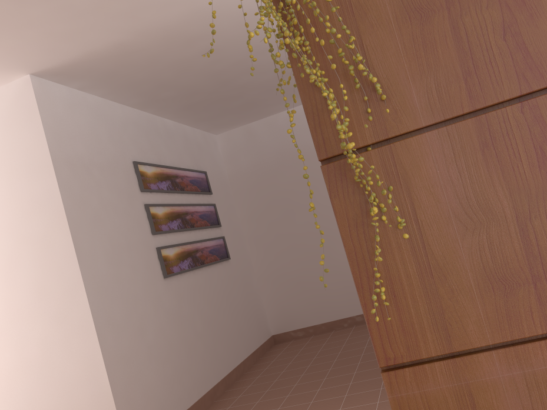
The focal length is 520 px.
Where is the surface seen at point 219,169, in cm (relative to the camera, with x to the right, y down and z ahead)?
(-61, -40, 587)

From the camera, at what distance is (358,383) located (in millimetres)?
3580

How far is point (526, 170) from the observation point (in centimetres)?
89

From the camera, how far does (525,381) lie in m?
0.89

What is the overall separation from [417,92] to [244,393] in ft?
12.1

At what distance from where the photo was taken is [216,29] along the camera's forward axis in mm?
3340

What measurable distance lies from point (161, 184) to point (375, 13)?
12.0ft

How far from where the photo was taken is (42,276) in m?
3.21

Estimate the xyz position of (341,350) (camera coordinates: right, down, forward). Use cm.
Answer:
(61, 132, 470)

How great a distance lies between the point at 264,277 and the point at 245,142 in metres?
1.57

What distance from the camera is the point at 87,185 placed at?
346 centimetres

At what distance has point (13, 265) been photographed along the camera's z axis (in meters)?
3.27

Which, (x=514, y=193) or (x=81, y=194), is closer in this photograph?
(x=514, y=193)

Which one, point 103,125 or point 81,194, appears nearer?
point 81,194

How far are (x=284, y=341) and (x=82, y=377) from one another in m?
3.07

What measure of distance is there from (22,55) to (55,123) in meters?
0.48

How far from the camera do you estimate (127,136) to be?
163 inches

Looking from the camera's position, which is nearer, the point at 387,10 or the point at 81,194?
the point at 387,10

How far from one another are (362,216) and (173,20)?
2.49 metres

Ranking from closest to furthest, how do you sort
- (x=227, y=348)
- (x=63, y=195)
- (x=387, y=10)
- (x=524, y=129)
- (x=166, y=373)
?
(x=524, y=129) < (x=387, y=10) < (x=63, y=195) < (x=166, y=373) < (x=227, y=348)

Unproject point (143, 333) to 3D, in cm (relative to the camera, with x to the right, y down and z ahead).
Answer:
(-89, 88, 356)

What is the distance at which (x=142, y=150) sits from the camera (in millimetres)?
4302

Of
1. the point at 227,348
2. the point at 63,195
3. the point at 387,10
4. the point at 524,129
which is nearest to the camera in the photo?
the point at 524,129
